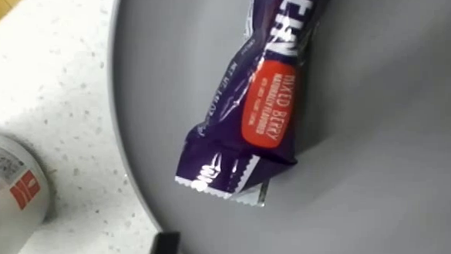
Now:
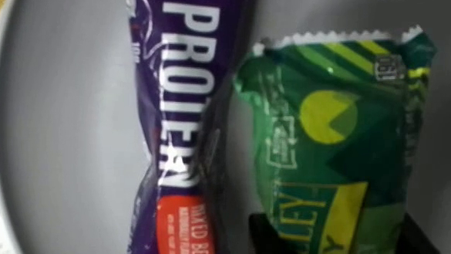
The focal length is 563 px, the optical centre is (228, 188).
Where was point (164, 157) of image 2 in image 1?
[279, 25]
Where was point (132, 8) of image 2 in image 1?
out of view
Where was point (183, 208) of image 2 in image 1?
[277, 75]
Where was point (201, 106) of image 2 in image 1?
out of view
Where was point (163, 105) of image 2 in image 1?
out of view
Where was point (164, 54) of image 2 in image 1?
out of view
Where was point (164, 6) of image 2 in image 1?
out of view
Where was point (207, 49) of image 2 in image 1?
out of view
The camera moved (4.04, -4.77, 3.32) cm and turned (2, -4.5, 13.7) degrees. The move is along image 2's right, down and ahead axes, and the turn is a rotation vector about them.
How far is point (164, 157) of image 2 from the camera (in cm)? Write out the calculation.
In image 1: (279, 25)
Lens distortion: small
Corrected for the turn = (279, 25) rotated by (-2, 4.5, -13.7) degrees = (285, 32)
Parallax in y = 32 - 157 = -125 px
Pixels from centre = 32 - 188 = -156 px
Depth = (focal length * move down - pixels from centre * move ahead) / parallax = (563 * (-4.77) - (-156) * 3.32) / (-125) = (-2685.51 - (-517.92)) / (-125) = -2167.59 / (-125) = 17.3 cm
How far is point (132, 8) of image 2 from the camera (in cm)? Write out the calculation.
In image 1: out of view, so can't triangulate
Depth by eye ≈ 17.1 cm
